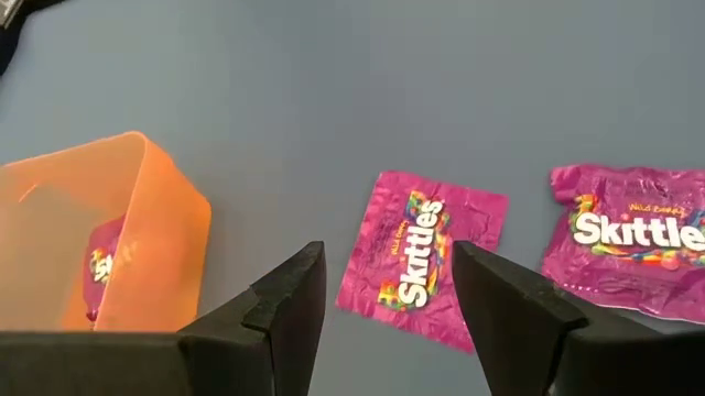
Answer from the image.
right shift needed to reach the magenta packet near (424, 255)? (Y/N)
Y
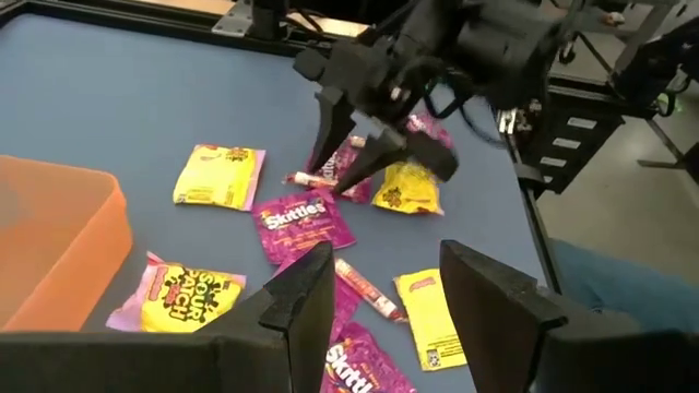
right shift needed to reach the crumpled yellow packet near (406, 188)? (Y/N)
Y
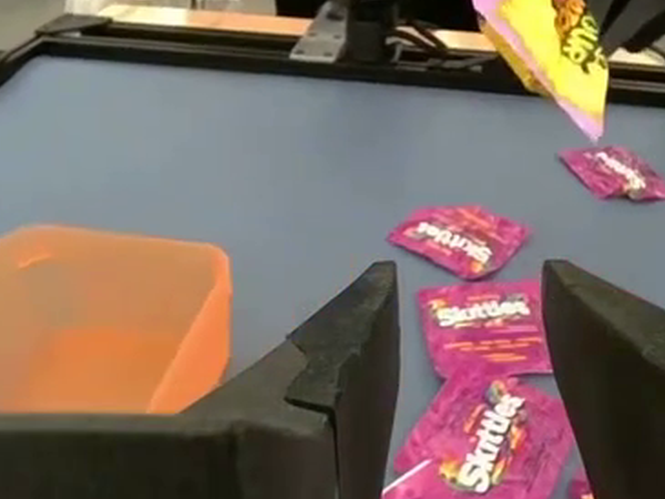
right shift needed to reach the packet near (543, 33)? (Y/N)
Y
